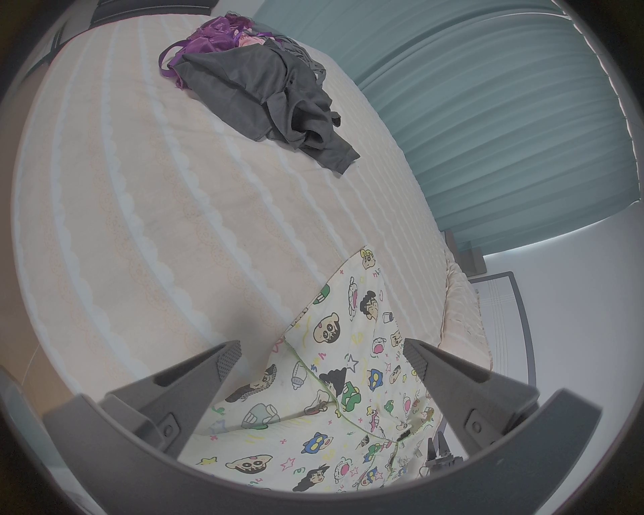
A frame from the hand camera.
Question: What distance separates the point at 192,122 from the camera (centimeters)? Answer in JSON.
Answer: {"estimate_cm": 16.6}

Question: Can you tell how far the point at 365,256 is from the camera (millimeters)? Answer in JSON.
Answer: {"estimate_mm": 324}

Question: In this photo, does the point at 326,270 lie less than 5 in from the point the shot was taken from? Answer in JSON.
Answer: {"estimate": false}

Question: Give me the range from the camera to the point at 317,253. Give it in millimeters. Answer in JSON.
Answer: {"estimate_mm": 260}

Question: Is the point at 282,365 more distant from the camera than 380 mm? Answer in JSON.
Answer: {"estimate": false}

